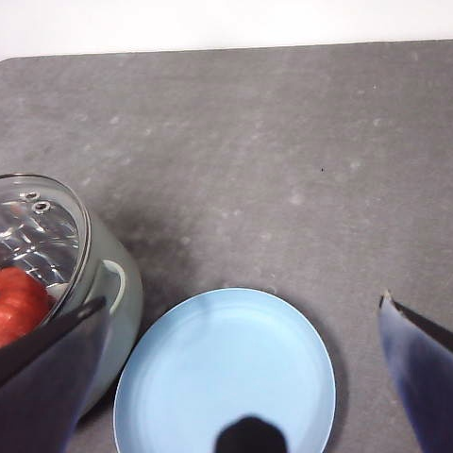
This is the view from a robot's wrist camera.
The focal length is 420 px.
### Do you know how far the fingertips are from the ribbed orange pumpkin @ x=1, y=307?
Approximately 332 mm.

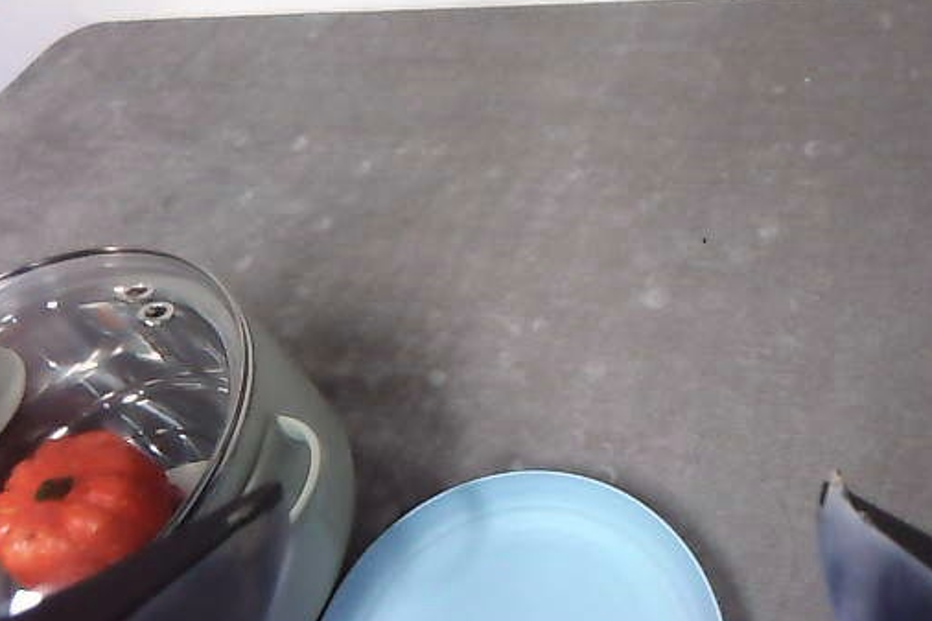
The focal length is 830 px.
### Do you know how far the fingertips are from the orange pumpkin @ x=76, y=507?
Approximately 334 mm.

